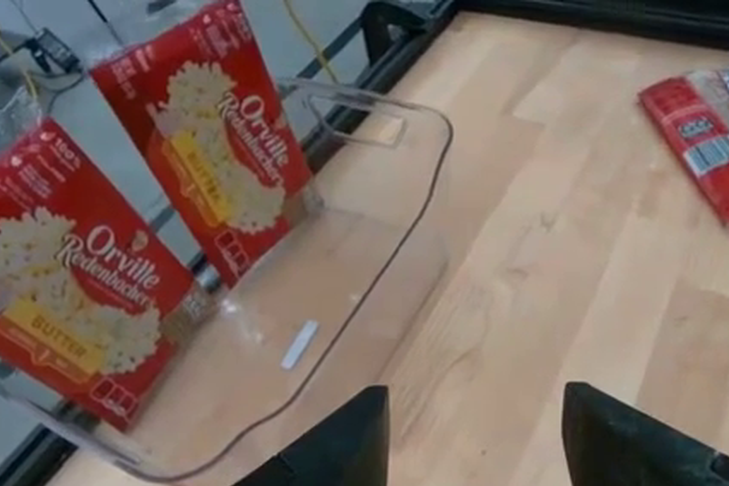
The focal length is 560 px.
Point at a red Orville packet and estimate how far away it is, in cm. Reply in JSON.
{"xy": [183, 84], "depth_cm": 31.7}
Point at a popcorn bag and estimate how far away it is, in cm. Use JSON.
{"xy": [33, 264], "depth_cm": 27.2}
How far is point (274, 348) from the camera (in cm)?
37.5
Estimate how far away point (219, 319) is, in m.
0.39
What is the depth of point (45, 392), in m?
0.31
